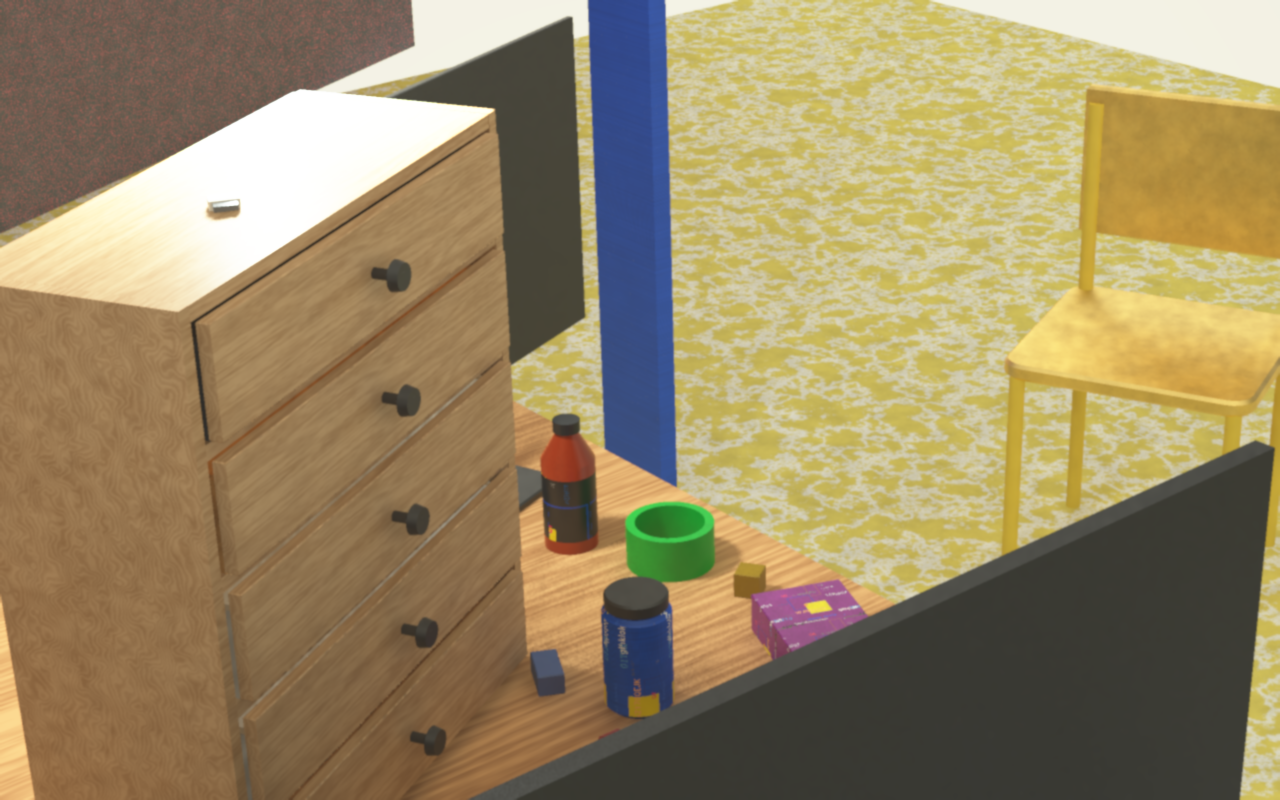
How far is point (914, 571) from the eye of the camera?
4154mm

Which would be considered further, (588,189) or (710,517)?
(588,189)

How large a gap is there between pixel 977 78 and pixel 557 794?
587.0 cm

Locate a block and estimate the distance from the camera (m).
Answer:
(547, 672), 2.159 m

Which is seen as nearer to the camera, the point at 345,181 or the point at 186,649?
the point at 186,649

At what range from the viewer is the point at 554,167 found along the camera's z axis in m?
2.596

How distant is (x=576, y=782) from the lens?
4.796ft

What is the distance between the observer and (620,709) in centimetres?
211.6

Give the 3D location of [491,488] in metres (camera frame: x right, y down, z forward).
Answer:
(-0.139, 0.083, 2.085)

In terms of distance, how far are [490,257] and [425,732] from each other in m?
0.434

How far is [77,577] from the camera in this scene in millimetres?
1718

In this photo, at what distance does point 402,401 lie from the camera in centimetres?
183.3

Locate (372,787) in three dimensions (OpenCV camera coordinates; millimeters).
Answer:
(-232, 337, 1933)

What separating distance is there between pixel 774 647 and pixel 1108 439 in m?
2.594

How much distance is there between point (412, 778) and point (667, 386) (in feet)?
6.633

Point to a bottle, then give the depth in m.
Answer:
[569,489], 2.391 m

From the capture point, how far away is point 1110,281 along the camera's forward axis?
5456mm

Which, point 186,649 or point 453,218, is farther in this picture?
point 453,218

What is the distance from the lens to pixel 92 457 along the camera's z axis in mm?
1662
